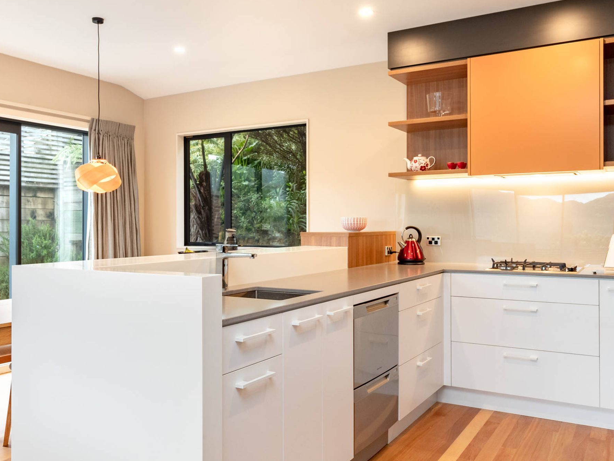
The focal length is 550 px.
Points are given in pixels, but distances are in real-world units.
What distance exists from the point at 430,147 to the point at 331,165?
0.90m

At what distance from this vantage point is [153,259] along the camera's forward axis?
7.53 feet

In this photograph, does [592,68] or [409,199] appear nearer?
[592,68]

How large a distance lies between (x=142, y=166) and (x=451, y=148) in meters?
3.32

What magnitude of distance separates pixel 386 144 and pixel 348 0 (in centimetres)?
136

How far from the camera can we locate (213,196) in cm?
559

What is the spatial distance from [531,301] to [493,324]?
0.89ft

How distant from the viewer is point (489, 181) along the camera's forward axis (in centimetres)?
410

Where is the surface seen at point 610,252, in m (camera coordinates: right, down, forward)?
(1.91, 0.13, 3.53)

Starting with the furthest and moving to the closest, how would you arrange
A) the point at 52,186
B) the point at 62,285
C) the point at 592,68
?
the point at 52,186
the point at 592,68
the point at 62,285

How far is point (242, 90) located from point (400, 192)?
6.18 feet

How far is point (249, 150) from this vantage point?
5316 millimetres

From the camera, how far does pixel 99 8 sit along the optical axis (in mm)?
3548

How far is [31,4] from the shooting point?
345 cm

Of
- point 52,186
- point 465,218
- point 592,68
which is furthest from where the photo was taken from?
point 52,186

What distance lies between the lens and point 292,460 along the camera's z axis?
2027 millimetres

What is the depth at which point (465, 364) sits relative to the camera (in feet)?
11.7

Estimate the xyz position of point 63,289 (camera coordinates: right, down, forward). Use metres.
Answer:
(-0.83, 0.20, 1.88)

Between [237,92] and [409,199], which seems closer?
[409,199]

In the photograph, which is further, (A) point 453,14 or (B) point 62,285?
(A) point 453,14

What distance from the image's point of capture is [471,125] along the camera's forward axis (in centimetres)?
373

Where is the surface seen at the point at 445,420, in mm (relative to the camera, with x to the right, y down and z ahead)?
(822, 1130, 3333)

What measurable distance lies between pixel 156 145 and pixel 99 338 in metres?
4.32
